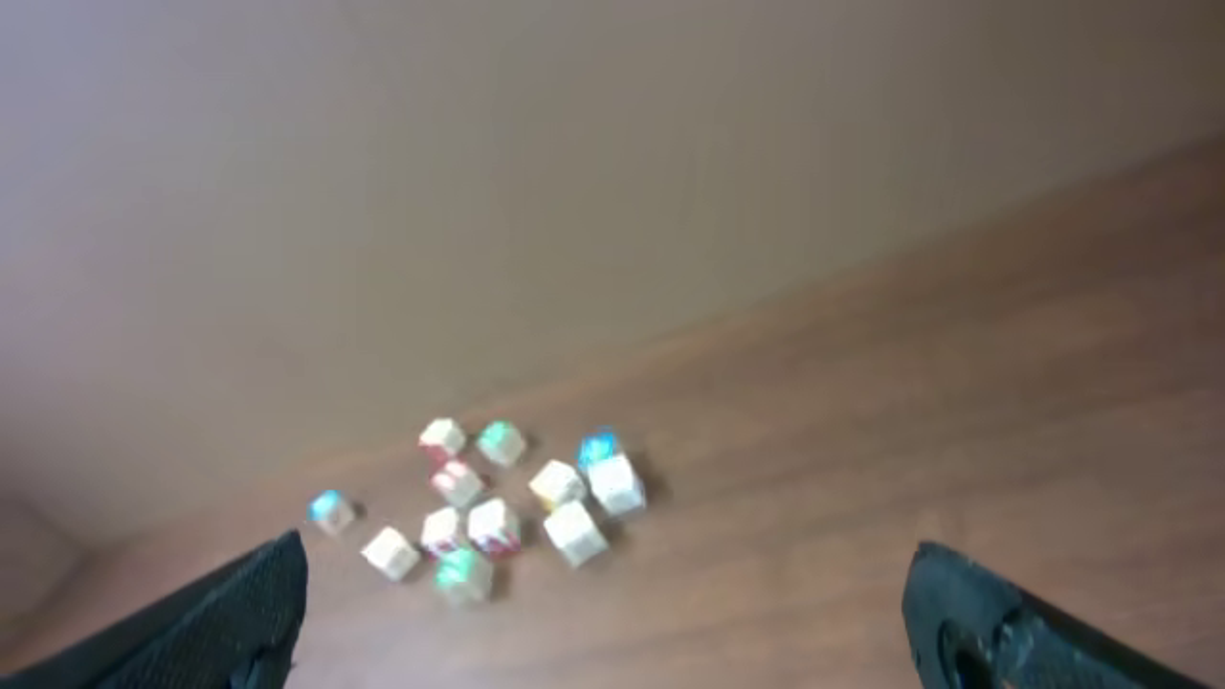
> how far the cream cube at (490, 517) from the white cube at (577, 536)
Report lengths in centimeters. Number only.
9.1
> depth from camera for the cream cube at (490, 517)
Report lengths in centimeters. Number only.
50.7
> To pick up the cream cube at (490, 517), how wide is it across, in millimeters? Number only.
42
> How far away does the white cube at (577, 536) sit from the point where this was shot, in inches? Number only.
17.8
